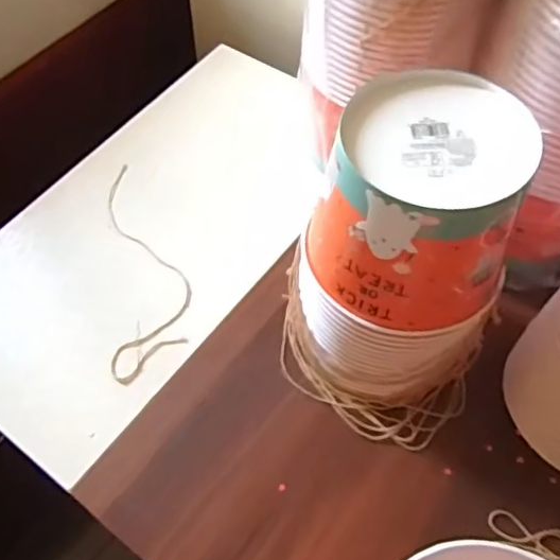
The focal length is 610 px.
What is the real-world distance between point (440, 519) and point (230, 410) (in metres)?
0.211

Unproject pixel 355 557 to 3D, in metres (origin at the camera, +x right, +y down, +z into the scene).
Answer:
(0.063, 0.239, 0.519)

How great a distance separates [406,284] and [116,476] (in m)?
0.314

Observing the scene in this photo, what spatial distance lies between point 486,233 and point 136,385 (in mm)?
360

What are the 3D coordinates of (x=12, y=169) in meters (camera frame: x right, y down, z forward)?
(-0.472, -0.191, 1.038)

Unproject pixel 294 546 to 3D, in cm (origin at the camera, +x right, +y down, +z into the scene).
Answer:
(1.0, 23.2, 52.0)

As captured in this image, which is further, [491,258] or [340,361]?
[340,361]

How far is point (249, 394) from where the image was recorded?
59.3cm

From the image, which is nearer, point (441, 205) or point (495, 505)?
point (441, 205)

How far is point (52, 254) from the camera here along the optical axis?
68.3 cm

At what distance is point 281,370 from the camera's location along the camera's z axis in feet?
1.991

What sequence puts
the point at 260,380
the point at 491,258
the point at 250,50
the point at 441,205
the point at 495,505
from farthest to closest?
1. the point at 250,50
2. the point at 260,380
3. the point at 495,505
4. the point at 491,258
5. the point at 441,205

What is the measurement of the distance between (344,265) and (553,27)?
0.717ft

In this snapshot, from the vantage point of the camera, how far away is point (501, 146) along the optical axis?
16.76 inches

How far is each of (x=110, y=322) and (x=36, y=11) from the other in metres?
0.632

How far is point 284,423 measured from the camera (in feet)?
1.890

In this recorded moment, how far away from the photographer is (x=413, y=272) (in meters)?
0.437

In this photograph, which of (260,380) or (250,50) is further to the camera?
(250,50)

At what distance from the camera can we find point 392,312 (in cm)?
47.7

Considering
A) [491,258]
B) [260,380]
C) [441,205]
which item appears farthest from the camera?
[260,380]

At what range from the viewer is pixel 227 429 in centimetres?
57.2

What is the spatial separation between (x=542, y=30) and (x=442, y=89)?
0.079 m

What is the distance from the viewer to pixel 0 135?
0.985m
